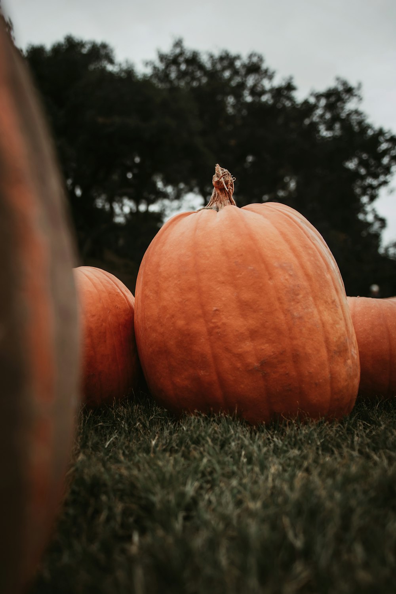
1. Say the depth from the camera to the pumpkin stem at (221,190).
97.9 cm
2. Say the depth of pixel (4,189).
46.0 cm
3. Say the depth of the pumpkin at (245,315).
81.7 cm
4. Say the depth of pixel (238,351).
81.2 cm
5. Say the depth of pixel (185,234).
87.9 cm
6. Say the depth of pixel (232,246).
84.4 cm
